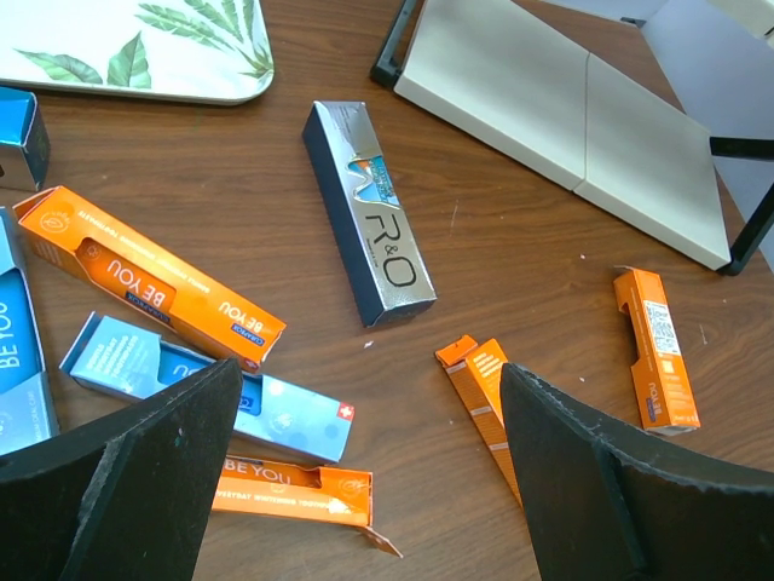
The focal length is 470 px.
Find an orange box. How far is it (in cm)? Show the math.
Location: (665, 396)
Edge pixels: (637, 270), (673, 433)
Size in the image = √((673 − 637)² + (433 − 270)²) = 167 px
Physical size ≈ 16.2 cm
Distance from the camera = focal length × physical size / size in the image = 470 × 16.2 / 167 = 45.6 cm
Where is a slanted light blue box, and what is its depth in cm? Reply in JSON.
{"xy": [116, 357], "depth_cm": 26.1}
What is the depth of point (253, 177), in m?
0.380
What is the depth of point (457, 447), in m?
0.362
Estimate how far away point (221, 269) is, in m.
0.340
